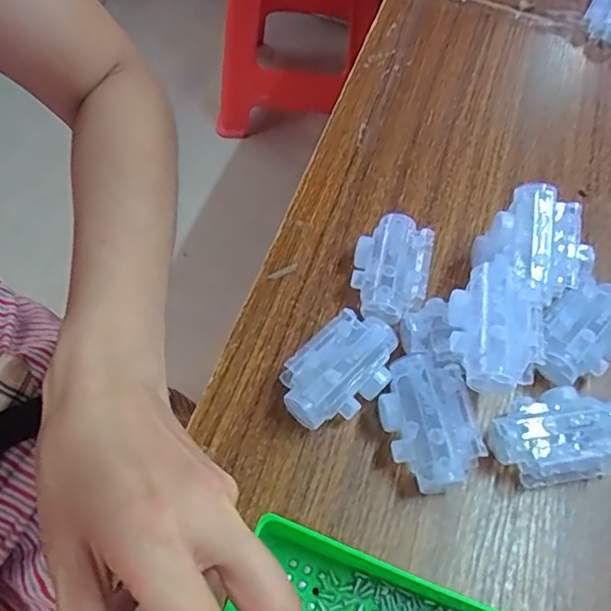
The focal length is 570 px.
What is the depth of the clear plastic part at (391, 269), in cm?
34.6
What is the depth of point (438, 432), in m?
0.287
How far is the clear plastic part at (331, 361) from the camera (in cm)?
31.3
